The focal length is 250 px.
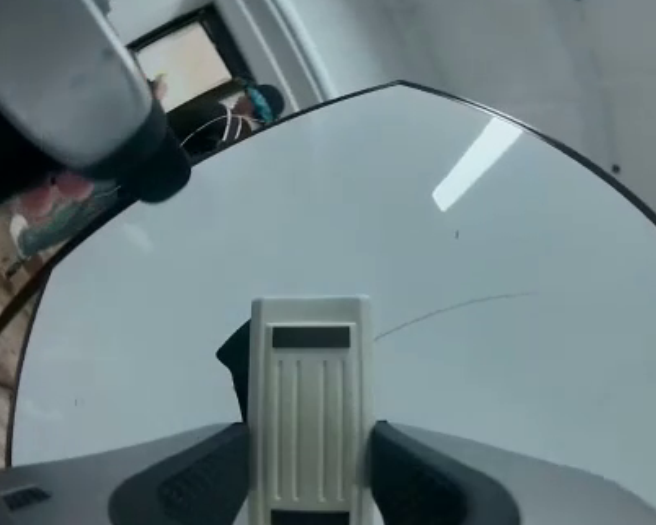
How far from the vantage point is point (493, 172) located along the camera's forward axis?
0.801 feet

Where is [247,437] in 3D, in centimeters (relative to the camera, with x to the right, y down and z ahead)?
(-3.0, 6.6, 7.5)

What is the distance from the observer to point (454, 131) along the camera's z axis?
31.5 cm

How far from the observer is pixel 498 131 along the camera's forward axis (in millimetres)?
305

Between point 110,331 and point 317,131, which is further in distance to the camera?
point 317,131

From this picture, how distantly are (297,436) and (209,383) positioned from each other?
0.328ft

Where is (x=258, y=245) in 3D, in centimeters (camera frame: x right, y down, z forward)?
(-6.5, -1.7, 23.0)

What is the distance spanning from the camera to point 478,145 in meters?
0.282

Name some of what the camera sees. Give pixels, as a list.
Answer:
- whiteboard (565, 427)

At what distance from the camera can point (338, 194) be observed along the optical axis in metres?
0.257

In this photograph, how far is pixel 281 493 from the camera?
68 millimetres

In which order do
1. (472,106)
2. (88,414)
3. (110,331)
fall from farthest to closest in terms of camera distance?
(472,106)
(110,331)
(88,414)

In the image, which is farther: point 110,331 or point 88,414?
point 110,331

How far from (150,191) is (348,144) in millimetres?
302

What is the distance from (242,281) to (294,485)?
16.2 cm

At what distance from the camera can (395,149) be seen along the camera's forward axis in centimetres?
30.1

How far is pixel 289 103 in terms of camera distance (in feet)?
6.303

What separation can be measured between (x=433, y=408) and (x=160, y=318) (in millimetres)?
232
